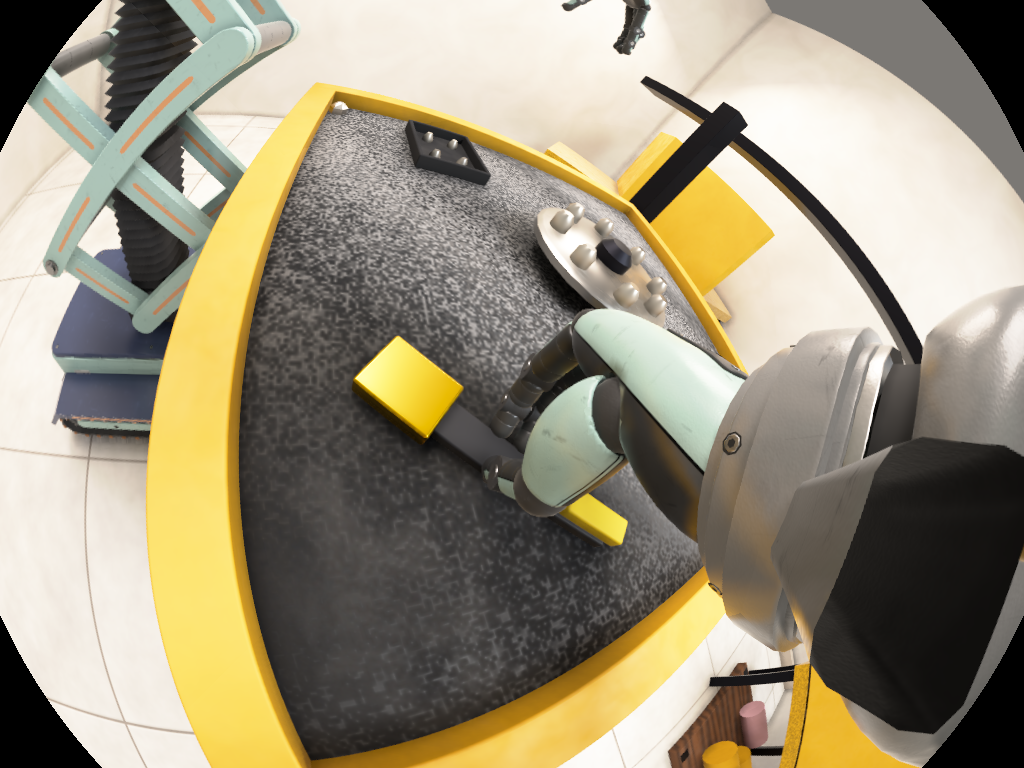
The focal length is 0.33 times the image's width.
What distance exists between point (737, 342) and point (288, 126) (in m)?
2.133

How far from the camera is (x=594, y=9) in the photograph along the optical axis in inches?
42.16

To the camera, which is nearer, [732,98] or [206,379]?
[206,379]

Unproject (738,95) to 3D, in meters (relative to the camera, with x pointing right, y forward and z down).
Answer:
(1.582, 1.358, -2.015)

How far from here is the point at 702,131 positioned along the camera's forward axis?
562 mm

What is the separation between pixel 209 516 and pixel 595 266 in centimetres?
36.1

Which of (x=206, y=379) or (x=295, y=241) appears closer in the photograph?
(x=206, y=379)

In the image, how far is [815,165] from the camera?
1.091 meters

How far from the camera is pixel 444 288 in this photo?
249 millimetres

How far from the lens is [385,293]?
216 millimetres

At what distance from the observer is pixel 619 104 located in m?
1.753

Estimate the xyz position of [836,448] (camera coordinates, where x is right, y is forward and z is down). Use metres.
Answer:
(0.042, 0.029, 0.008)

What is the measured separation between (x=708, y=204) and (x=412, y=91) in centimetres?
176.7

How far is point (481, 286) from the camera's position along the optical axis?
0.898ft

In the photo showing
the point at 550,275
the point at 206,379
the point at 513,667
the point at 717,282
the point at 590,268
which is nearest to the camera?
the point at 206,379

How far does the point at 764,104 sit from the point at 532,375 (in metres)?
2.698

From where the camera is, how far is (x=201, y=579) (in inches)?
2.76

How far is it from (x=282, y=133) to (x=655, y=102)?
8.959ft

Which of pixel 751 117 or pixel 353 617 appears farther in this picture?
pixel 751 117

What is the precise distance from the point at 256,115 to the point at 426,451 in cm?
236.5

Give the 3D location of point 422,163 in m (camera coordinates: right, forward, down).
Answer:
(-0.105, 0.329, -0.259)

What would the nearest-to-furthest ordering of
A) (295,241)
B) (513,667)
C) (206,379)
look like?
(206,379) → (513,667) → (295,241)

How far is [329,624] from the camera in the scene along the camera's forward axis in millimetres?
105
